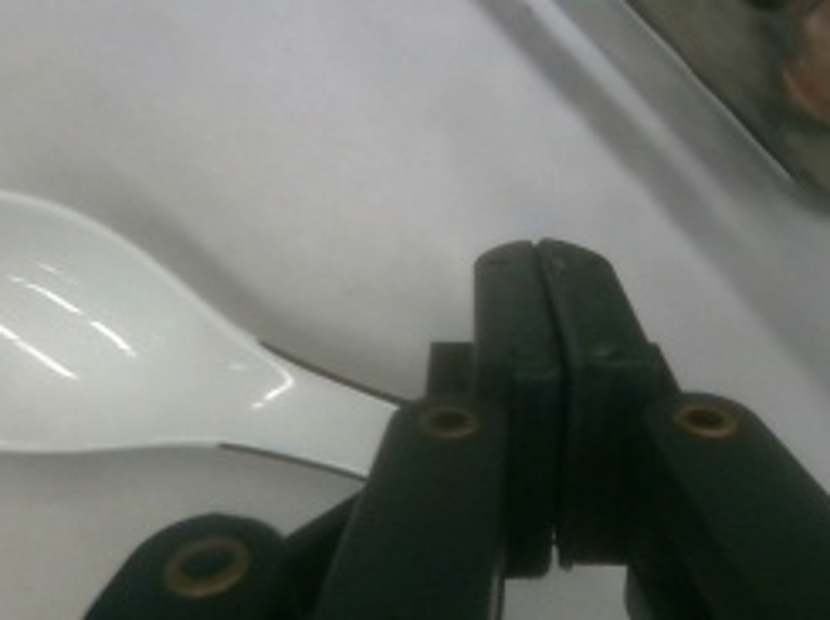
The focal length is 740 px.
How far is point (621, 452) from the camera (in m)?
0.076
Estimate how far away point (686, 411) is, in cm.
7.1
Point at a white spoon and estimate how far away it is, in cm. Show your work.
Pixel: (15, 333)
Edge pixels: (94, 448), (120, 239)
Size in the image = √((120 − 94)² + (448 − 239)²) = 211 px
Actual size ≈ 3.6 cm
Depth = focal length × actual size ÷ size in the image = 740 × 3.6 ÷ 211 = 12.6 cm
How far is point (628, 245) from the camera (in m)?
0.140
